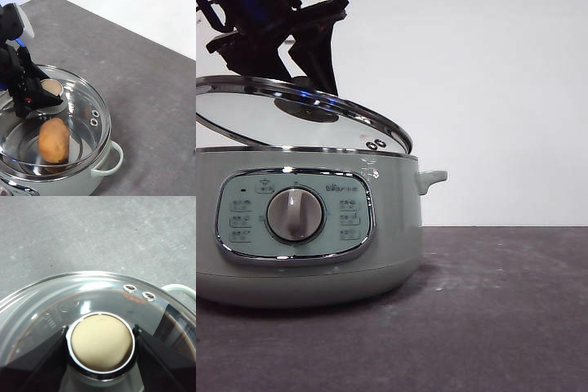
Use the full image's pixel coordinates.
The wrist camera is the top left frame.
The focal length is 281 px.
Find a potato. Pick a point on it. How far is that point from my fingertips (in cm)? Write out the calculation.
Where the fingertips would meet: pixel (96, 150), depth ~ 13.4 cm
Potato: pixel (54, 141), depth ~ 53.2 cm
Forward = object depth - fingertip depth = 53.2 - 13.4 = 39.8 cm
Right of the fingertips ~ -7.8 cm
Down from the fingertips ~ 5.9 cm
Straight-line distance = sqrt(forward**2 + right**2 + down**2) = sqrt(39.8**2 + (-7.8)**2 + 5.9**2) = 41.0 cm
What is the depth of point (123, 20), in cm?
98.8
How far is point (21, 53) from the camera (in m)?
0.457
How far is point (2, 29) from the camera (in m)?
0.359
